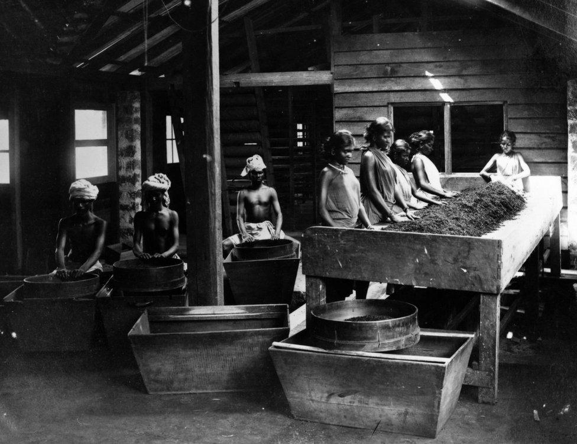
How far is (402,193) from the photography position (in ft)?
23.4

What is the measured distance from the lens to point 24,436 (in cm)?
420

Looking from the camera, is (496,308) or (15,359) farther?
(15,359)

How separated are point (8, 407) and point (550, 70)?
872 cm

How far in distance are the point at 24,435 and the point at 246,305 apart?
180cm

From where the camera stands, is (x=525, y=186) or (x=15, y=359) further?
(x=525, y=186)

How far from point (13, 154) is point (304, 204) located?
10928 mm

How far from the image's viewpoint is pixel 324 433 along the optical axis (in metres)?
4.16

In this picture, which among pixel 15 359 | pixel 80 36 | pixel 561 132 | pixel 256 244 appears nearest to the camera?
pixel 15 359

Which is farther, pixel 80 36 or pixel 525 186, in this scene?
pixel 525 186

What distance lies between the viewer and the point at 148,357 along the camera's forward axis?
4750 mm

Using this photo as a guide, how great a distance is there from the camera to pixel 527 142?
33.6 feet

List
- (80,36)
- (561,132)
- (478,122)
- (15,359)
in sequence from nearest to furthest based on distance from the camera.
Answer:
1. (15,359)
2. (80,36)
3. (561,132)
4. (478,122)

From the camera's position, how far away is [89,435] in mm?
4199

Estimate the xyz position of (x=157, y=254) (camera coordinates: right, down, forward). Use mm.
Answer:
(-1230, 308, 6219)

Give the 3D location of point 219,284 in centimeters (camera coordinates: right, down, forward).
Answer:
(-56, 51, 538)

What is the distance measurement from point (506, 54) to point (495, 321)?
6.92 m

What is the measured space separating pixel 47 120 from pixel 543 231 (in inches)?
266

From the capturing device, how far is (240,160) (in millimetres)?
12711

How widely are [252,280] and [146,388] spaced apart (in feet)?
6.05

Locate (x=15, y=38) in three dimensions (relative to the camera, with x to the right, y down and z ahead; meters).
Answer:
(-3.32, -2.22, 8.04)

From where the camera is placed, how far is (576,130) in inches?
389

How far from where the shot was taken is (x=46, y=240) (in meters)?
9.33
